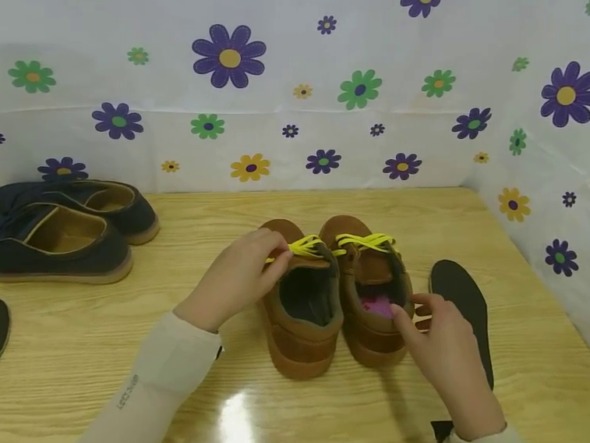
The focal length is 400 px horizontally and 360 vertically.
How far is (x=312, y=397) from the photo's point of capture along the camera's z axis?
1.622 feet

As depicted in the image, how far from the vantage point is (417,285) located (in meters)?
0.628

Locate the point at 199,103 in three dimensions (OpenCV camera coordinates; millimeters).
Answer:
(-140, -193, 573)

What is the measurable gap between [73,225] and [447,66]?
614mm

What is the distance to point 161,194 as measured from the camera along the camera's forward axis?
2.261 ft

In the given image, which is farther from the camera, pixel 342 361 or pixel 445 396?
pixel 342 361

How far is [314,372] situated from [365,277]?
0.144 meters

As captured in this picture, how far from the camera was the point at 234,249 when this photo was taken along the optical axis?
408 mm

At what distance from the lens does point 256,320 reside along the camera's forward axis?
21.44 inches

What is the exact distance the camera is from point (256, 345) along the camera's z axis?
0.529 meters

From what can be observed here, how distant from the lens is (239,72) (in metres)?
0.542

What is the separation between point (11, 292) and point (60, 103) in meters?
0.292

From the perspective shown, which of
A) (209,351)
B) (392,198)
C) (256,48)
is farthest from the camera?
(392,198)

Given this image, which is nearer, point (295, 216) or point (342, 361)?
point (342, 361)

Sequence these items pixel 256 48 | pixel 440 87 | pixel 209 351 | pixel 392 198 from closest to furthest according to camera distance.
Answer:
1. pixel 209 351
2. pixel 256 48
3. pixel 440 87
4. pixel 392 198

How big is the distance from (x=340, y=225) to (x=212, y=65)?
31.8 centimetres

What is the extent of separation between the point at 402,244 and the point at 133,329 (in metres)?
0.439

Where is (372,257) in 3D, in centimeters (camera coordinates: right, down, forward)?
(10.7, 5.5, 55.5)

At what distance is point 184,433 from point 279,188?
444 mm

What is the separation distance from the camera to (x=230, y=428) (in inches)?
17.83

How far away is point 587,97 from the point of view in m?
0.531

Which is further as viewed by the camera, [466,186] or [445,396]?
[466,186]

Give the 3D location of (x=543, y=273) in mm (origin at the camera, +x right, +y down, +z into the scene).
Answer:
(391, 90, 644)
